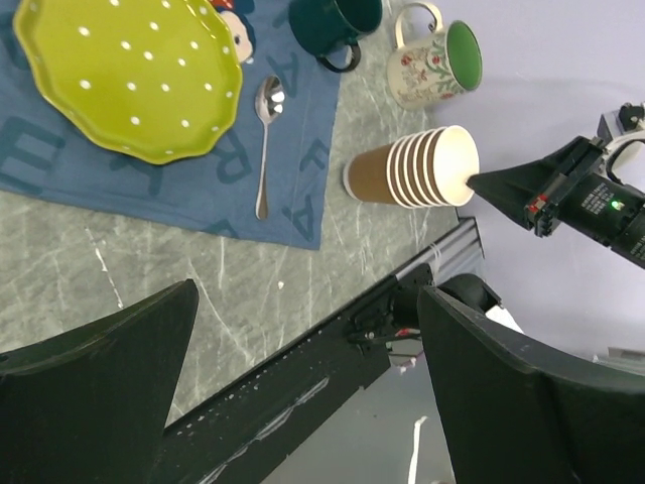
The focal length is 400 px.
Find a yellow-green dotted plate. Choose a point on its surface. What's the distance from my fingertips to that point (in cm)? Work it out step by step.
Where the fingertips would meet: at (305, 291), depth: about 14.9 cm
Yellow-green dotted plate: at (142, 73), depth: about 37.4 cm
Ahead = object depth - fingertip depth = 37.4 - 14.9 = 22.5 cm
Right of the fingertips: about -16.5 cm
Down from the fingertips: about -18.2 cm
Distance = sqrt(ahead^2 + right^2 + down^2) = sqrt(22.5^2 + (-16.5)^2 + (-18.2)^2) = 33.3 cm
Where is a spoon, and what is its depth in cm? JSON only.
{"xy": [269, 98], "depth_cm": 46.1}
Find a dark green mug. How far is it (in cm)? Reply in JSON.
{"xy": [326, 25], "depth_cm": 46.9}
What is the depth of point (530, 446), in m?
0.07
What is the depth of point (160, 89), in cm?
38.6
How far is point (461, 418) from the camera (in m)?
0.10
